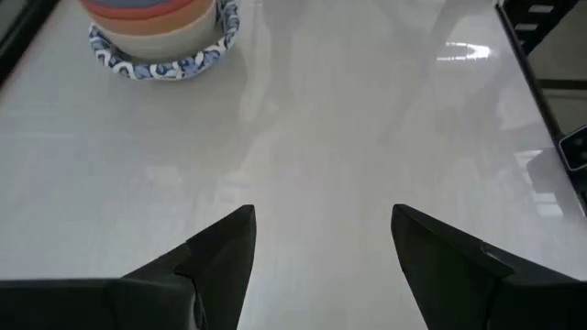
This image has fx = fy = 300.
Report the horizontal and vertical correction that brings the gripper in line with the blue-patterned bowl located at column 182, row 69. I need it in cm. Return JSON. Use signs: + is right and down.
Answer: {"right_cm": -16.1, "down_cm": -4.5}
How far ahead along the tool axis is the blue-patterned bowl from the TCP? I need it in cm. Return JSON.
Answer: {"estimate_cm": 31.1}
